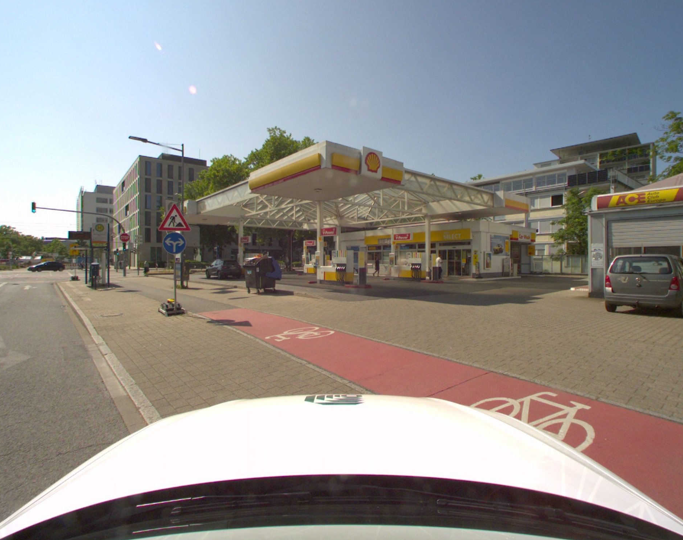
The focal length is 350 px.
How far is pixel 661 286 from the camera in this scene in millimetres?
9339

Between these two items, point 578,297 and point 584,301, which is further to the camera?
point 578,297

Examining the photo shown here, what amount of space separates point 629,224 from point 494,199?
442 inches

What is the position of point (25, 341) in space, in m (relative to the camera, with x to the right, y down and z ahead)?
(-6.19, 1.38, 6.68)

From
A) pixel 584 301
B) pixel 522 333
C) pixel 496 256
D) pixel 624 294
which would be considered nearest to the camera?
pixel 522 333

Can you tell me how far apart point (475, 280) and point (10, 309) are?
939 inches

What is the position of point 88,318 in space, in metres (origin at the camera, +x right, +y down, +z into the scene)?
(-6.74, 1.26, 9.13)

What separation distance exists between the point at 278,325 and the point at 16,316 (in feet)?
27.7

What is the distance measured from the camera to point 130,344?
21.4 ft

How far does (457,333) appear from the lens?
6727 millimetres

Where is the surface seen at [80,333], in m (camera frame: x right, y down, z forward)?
(-5.79, 1.39, 7.60)

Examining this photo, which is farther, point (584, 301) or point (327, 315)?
point (584, 301)

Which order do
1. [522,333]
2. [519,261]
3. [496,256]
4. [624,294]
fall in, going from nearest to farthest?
[522,333] < [624,294] < [496,256] < [519,261]

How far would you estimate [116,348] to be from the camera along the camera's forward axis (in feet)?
20.5

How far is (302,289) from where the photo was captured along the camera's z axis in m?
16.1

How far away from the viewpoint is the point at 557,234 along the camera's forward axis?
3491 cm

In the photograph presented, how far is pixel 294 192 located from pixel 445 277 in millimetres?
14763

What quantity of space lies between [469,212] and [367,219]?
45.4 ft

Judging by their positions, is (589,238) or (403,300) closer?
(403,300)

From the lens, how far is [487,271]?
26967 mm

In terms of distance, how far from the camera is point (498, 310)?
967 cm

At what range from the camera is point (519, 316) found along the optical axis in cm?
870

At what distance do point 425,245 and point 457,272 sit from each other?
13.0ft
